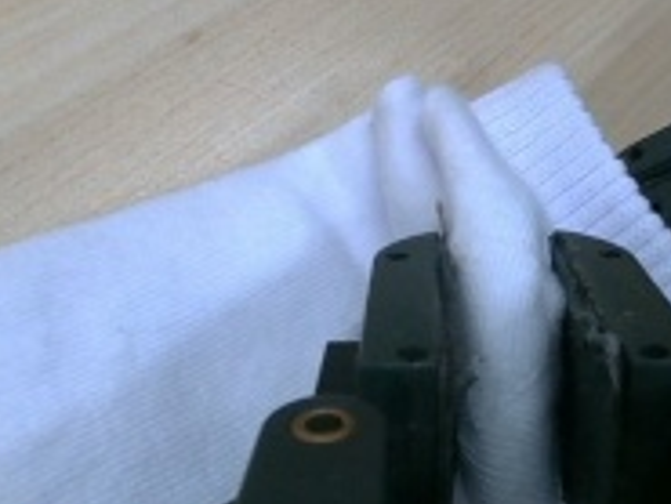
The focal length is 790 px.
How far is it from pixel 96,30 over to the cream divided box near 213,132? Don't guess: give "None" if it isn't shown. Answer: None
Is pixel 629,88 or the sock near 117,353 the nearer one? Don't guess: give "None" if it isn't shown. Answer: The sock near 117,353
